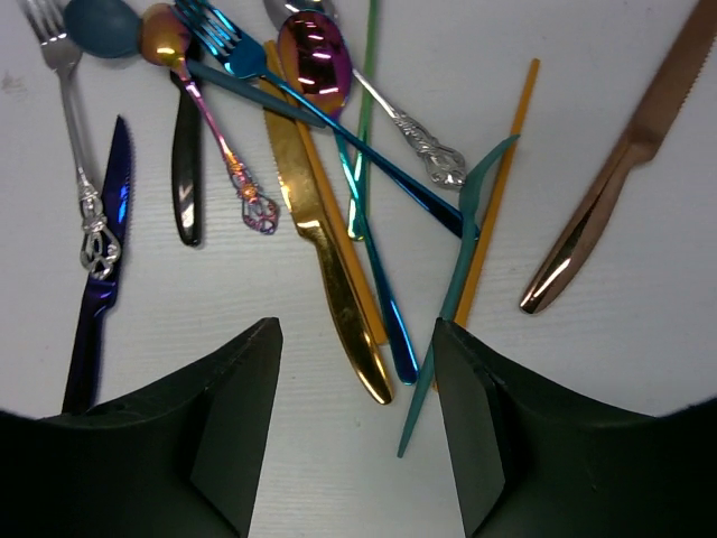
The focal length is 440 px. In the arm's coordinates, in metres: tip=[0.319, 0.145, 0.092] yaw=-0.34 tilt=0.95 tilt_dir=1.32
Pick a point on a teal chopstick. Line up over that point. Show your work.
Teal chopstick: pixel (463, 260)
Where the gripper would land: (376, 321)
Offset right in the image ≈ 0.045 m
Offset up in the image ≈ 0.032 m
Image right, in the arm's axes = (cos(yaw), sin(yaw)) = (cos(-0.34), sin(-0.34)) = (0.943, -0.333)
Image up, in the arm's axes = (-sin(yaw), cos(yaw)) = (0.333, 0.943)
Move = offset right × image right + offset up × image up = 0.045 × (0.943, -0.333) + 0.032 × (0.333, 0.943) = (0.053, 0.015) m
Goal = tip + move = (0.319, 0.145) + (0.053, 0.015) = (0.372, 0.160) m
Length of the move = √(0.053² + 0.015²) = 0.055 m
Lined up before moving (within 0.02 m)? 0.055 ≥ 0.02, so no
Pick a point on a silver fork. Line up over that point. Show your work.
Silver fork: pixel (74, 145)
Where the gripper would land: (376, 321)
Offset right in the image ≈ -0.182 m
Offset up in the image ≈ 0.105 m
Image right, in the arm's axes = (cos(yaw), sin(yaw)) = (cos(-0.34), sin(-0.34)) = (0.943, -0.333)
Image up, in the arm's axes = (-sin(yaw), cos(yaw)) = (0.333, 0.943)
Move = offset right × image right + offset up × image up = -0.182 × (0.943, -0.333) + 0.105 × (0.333, 0.943) = (-0.137, 0.160) m
Goal = tip + move = (0.319, 0.145) + (-0.137, 0.160) = (0.182, 0.305) m
Length of the move = √((-0.137)² + 0.160²) = 0.211 m
Lined up before moving (within 0.02 m)? 0.211 ≥ 0.02, so no
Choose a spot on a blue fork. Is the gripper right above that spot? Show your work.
Blue fork: pixel (412, 188)
Where the gripper would land: (376, 321)
Offset right in the image ≈ 0.019 m
Offset up in the image ≈ 0.072 m
Image right, in the arm's axes = (cos(yaw), sin(yaw)) = (cos(-0.34), sin(-0.34)) = (0.943, -0.333)
Image up, in the arm's axes = (-sin(yaw), cos(yaw)) = (0.333, 0.943)
Move = offset right × image right + offset up × image up = 0.019 × (0.943, -0.333) + 0.072 × (0.333, 0.943) = (0.042, 0.062) m
Goal = tip + move = (0.319, 0.145) + (0.042, 0.062) = (0.361, 0.207) m
Length of the move = √(0.042² + 0.062²) = 0.075 m
Lined up (within 0.02 m)? 0.075 ≥ 0.02, so no
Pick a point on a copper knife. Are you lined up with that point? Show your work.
Copper knife: pixel (610, 189)
Where the gripper would land: (376, 321)
Offset right in the image ≈ 0.121 m
Offset up in the image ≈ 0.067 m
Image right, in the arm's axes = (cos(yaw), sin(yaw)) = (cos(-0.34), sin(-0.34)) = (0.943, -0.333)
Image up, in the arm's axes = (-sin(yaw), cos(yaw)) = (0.333, 0.943)
Move = offset right × image right + offset up × image up = 0.121 × (0.943, -0.333) + 0.067 × (0.333, 0.943) = (0.136, 0.023) m
Goal = tip + move = (0.319, 0.145) + (0.136, 0.023) = (0.455, 0.168) m
Length of the move = √(0.136² + 0.023²) = 0.138 m
Lined up (within 0.02 m)? 0.138 ≥ 0.02, so no
